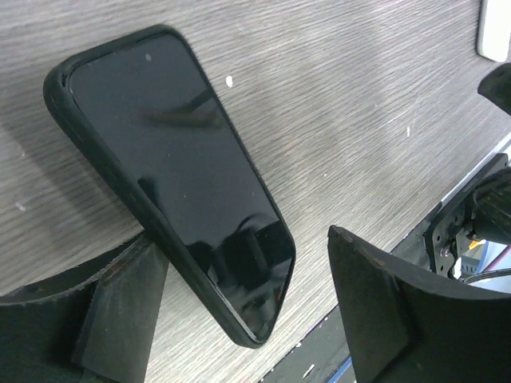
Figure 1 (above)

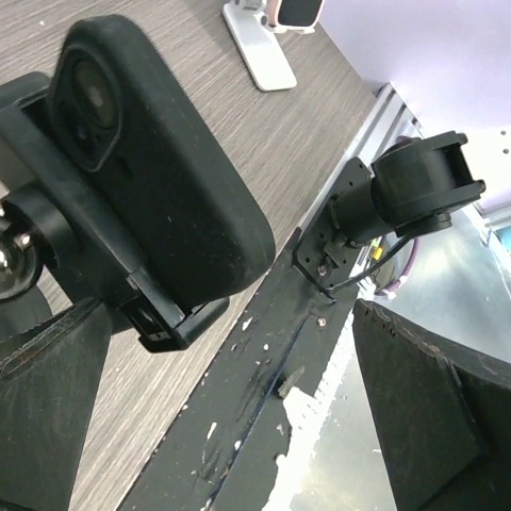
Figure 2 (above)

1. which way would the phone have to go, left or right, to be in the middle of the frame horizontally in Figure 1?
right
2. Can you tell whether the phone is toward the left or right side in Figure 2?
left
